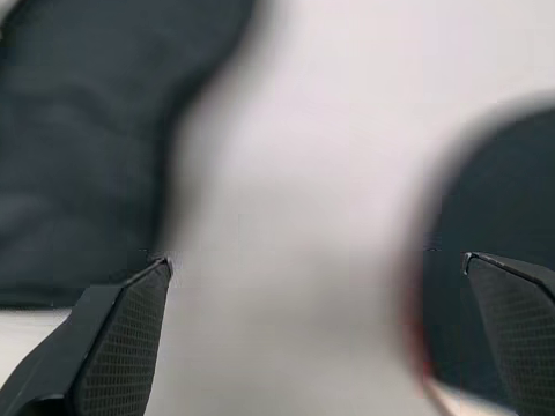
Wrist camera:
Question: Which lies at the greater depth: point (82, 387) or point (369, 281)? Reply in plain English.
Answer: Between point (82, 387) and point (369, 281), the one lying at greater depth is point (369, 281).

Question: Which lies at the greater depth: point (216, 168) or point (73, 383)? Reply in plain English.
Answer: Between point (216, 168) and point (73, 383), the one lying at greater depth is point (216, 168).

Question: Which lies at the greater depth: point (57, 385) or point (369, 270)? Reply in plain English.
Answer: Between point (57, 385) and point (369, 270), the one lying at greater depth is point (369, 270).

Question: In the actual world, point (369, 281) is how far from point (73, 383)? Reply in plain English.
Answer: The distance separating point (369, 281) and point (73, 383) is roughly 0.133m.

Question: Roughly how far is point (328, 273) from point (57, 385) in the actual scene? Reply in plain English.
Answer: Going straight from point (328, 273) to point (57, 385) covers 0.130m.

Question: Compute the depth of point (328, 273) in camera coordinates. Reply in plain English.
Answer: The image puts point (328, 273) at a depth of 0.179m.

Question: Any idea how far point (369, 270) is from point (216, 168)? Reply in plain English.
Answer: distance from point (369, 270) to point (216, 168) is roughly 0.085m

